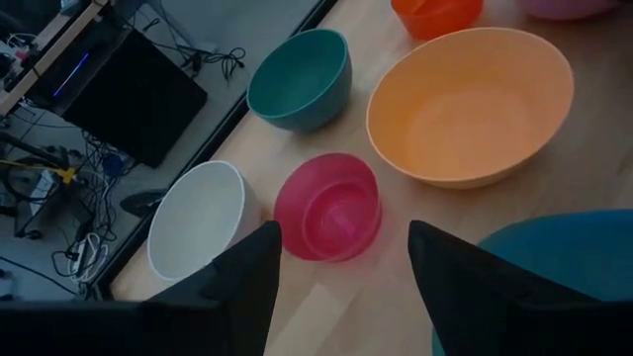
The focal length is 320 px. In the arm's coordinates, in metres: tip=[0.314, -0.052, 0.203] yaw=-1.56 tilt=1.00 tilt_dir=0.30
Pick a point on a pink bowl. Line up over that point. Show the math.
Pink bowl: pixel (328, 212)
Where the gripper would land: (433, 328)
Offset right in the picture ≈ -0.092 m
Offset up in the picture ≈ 0.130 m
Picture right, in the arm's axes = (cos(yaw), sin(yaw)) = (cos(-1.56), sin(-1.56)) = (0.011, -1.000)
Picture up, in the arm's axes = (-sin(yaw), cos(yaw)) = (1.000, 0.011)
Move = offset right · picture right + offset up · picture up = -0.092 · (0.011, -1.000) + 0.130 · (1.000, 0.011) = (0.129, 0.093) m
Goal = tip + move = (0.314, -0.052) + (0.129, 0.093) = (0.443, 0.041) m
Length of the move = √(0.129² + 0.093²) = 0.159 m
Already lined up (within 0.02 m)? 0.159 ≥ 0.02, so no
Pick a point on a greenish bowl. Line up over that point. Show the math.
Greenish bowl: pixel (300, 88)
Where the gripper would land: (433, 328)
Offset right in the picture ≈ -0.121 m
Offset up in the picture ≈ 0.327 m
Picture right, in the arm's axes = (cos(yaw), sin(yaw)) = (cos(-1.56), sin(-1.56)) = (0.011, -1.000)
Picture up, in the arm's axes = (-sin(yaw), cos(yaw)) = (1.000, 0.011)
Move = offset right · picture right + offset up · picture up = -0.121 · (0.011, -1.000) + 0.327 · (1.000, 0.011) = (0.326, 0.125) m
Goal = tip + move = (0.314, -0.052) + (0.326, 0.125) = (0.640, 0.073) m
Length of the move = √(0.326² + 0.125²) = 0.349 m
Already lined up (within 0.02 m)? 0.349 ≥ 0.02, so no
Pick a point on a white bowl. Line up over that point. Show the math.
White bowl: pixel (208, 216)
Where the gripper would land: (433, 328)
Offset right in the picture ≈ -0.267 m
Offset up in the picture ≈ 0.159 m
Picture right, in the arm's axes = (cos(yaw), sin(yaw)) = (cos(-1.56), sin(-1.56)) = (0.011, -1.000)
Picture up, in the arm's axes = (-sin(yaw), cos(yaw)) = (1.000, 0.011)
Move = offset right · picture right + offset up · picture up = -0.267 · (0.011, -1.000) + 0.159 · (1.000, 0.011) = (0.156, 0.269) m
Goal = tip + move = (0.314, -0.052) + (0.156, 0.269) = (0.470, 0.217) m
Length of the move = √(0.156² + 0.269²) = 0.311 m
Already lined up (within 0.02 m)? 0.311 ≥ 0.02, so no
